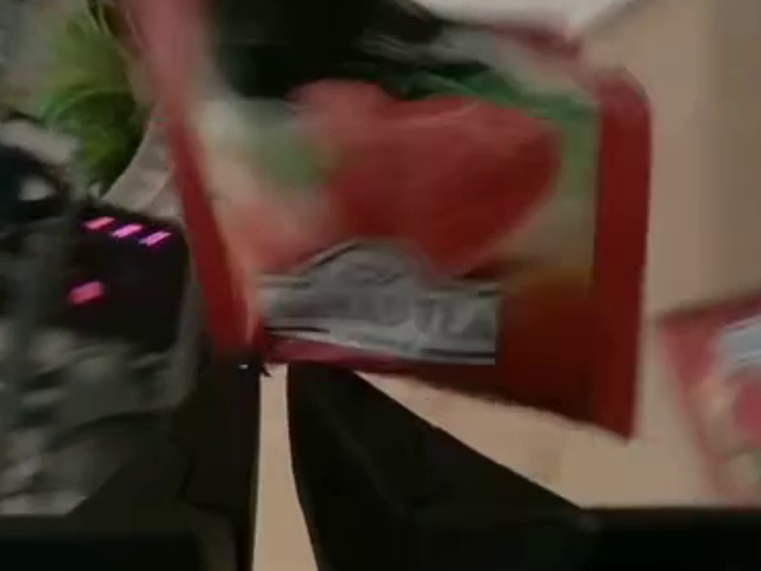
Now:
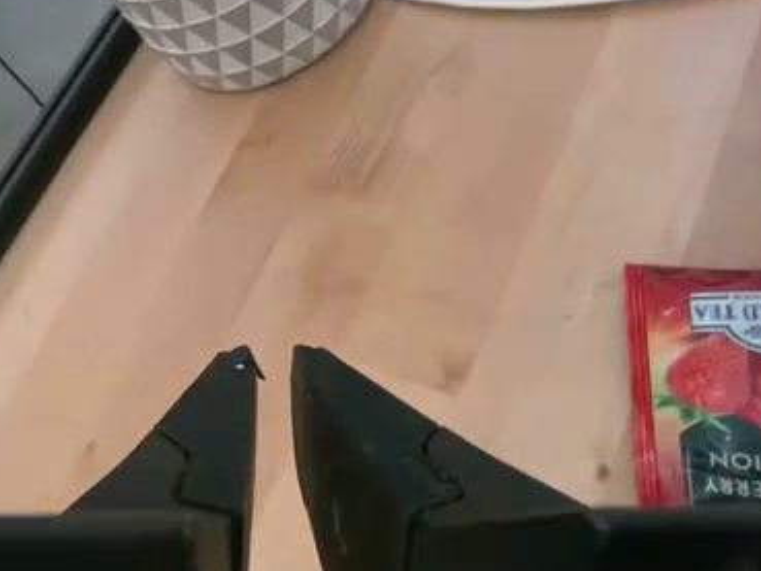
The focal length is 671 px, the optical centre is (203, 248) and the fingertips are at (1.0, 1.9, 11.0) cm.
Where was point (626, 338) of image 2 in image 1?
[685, 388]
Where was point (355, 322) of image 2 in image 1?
[448, 413]
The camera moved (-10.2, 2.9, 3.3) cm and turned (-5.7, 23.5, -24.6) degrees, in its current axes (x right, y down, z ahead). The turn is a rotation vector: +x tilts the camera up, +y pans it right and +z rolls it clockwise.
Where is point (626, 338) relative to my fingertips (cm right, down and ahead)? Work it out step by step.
In image 1: (685, 388)
Lens distortion: small
Corrected for the turn = (685, 388) rotated by (5.7, -23.5, 24.6) degrees = (282, 407)
Parallax in x = 282 - 626 = -344 px
Pixels from centre = 282 - 203 = 79 px
Depth = (focal length × move right - pixels from centre × move ahead) / parallax = (671 × (-10.2) - 79 × 3.3) / (-344) = (-6844.2 - 260.7) / (-344) = -7104.9 / (-344) = 20.7 cm
Right of the camera ≈ 13.3 cm
Down from the camera ≈ 2.8 cm
From the fingertips = (right, down, depth) - fingertips = (13.3, 2.8, 20.7) - (1.0, 1.9, 11.0) = (12.3, 0.9, 9.7) cm
Would the fingertips close on that exact spot? no
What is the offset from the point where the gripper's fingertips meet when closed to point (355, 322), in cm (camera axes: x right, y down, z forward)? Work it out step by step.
In image 1: (448, 413)
Lens distortion: small
Corrected for the turn = (448, 413) rotated by (5.7, -23.5, 24.6) degrees = (98, 364)
Parallax in x = 98 - 355 = -257 px
Pixels from centre = 98 - 203 = -105 px
Depth = (focal length × move right - pixels from centre × move ahead) / parallax = (671 × (-10.2) - (-105) × 3.3) / (-257) = (-6844.2 - (-346.5)) / (-257) = -6497.7 / (-257) = 25.3 cm
Right of the camera = (x - centre x) × depth / focal length = (355 - 203) × 25.3 / 671 = 5.7 cm
Down from the camera = (y - centre y) × depth / focal length = (322 - 248) × 25.3 / 671 = 2.8 cm
From the fingertips = (right, down, depth) - fingertips = (5.7, 2.8, 25.3) - (1.0, 1.9, 11.0) = (4.7, 0.9, 14.3) cm
Would the fingertips close on that exact spot? no
